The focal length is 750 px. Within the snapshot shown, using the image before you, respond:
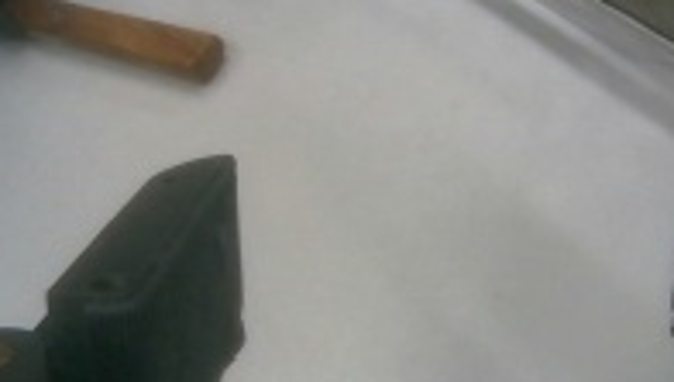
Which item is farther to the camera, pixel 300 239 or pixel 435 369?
pixel 300 239

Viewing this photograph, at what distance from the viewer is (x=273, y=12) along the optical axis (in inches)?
9.86

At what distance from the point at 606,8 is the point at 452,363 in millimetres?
116

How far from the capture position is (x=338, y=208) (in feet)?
0.68

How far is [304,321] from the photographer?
0.19 meters

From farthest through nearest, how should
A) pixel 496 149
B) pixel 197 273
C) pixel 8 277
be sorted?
pixel 8 277 → pixel 496 149 → pixel 197 273

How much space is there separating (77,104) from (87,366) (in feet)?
0.65

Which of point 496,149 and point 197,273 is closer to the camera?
point 197,273

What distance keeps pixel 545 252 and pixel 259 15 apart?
0.13 metres

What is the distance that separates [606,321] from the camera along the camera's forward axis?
0.17m

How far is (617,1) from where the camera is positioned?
0.691ft

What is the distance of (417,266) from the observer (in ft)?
0.63

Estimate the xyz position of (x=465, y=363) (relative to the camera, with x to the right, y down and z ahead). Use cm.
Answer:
(3.1, 4.1, 17.8)

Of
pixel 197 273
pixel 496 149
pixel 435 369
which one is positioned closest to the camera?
pixel 197 273

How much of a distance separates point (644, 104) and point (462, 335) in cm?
8.1

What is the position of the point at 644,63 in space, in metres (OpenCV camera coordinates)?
(0.087, -0.036, 0.204)

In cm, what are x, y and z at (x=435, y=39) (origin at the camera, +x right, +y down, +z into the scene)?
(3.1, -4.7, 22.7)

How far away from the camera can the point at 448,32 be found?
22.7 cm

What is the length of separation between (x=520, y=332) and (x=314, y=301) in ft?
0.17

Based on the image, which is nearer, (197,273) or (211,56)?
(197,273)

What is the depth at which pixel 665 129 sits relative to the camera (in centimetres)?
19.3

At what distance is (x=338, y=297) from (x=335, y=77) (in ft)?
0.24

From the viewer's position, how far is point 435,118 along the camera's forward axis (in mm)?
214
